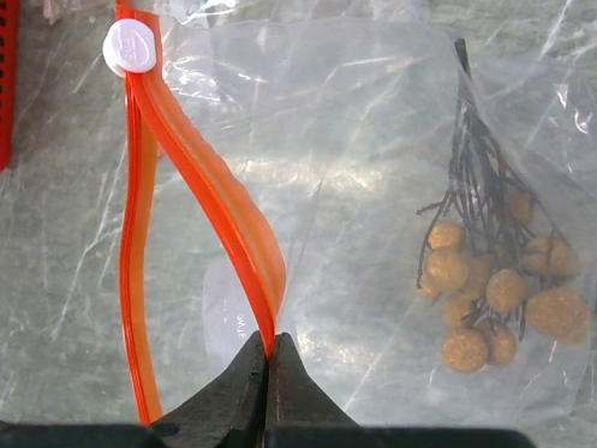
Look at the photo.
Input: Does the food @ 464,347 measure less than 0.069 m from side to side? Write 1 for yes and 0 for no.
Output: 1
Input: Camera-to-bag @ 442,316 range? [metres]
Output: 0.335 m
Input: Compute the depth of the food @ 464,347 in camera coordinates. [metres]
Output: 0.331 m
